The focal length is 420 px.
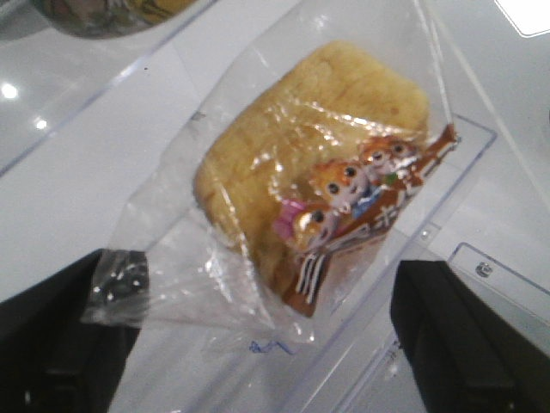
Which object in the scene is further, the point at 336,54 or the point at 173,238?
the point at 336,54

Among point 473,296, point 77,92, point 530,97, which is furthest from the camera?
point 77,92

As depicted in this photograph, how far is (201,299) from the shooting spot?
0.09 metres

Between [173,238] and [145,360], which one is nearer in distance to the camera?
[173,238]

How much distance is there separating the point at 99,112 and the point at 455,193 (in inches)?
12.81

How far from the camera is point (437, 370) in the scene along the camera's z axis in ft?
0.26

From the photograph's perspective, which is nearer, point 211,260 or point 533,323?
point 211,260

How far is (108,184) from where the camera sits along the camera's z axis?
358 mm

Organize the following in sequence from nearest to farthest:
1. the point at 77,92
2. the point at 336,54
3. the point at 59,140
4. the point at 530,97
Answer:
1. the point at 336,54
2. the point at 530,97
3. the point at 59,140
4. the point at 77,92

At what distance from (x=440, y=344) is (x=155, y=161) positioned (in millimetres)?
317

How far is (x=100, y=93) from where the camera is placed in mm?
422

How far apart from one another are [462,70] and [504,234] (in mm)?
147

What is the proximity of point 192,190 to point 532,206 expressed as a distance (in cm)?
24.7

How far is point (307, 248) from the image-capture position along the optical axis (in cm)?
10.0

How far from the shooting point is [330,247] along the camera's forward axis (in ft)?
0.34

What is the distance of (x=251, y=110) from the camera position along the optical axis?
0.407 feet

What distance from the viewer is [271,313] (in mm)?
99

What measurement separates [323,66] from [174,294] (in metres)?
0.08

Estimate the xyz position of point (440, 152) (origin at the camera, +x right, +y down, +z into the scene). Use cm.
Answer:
(4.6, -1.0, 11.9)

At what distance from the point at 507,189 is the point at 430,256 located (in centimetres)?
7.2

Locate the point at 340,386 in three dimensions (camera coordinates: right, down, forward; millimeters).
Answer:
(37, 113, 242)

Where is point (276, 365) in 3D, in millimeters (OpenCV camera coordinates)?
(0, 107, 254)

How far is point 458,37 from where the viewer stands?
36.5 centimetres
